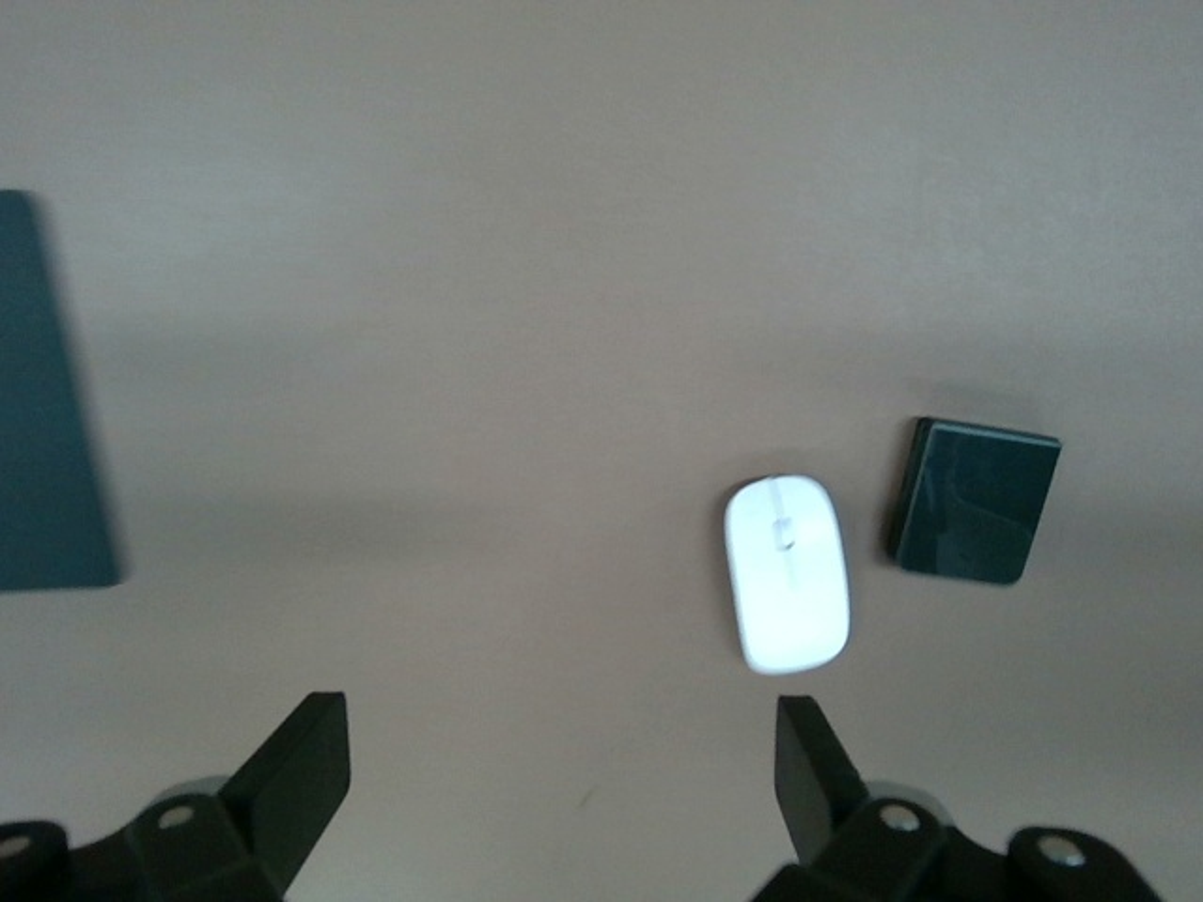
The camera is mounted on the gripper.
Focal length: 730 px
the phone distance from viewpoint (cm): 38.1
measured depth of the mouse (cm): 37.7
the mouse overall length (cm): 10.9
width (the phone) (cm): 7.8
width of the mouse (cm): 6.1
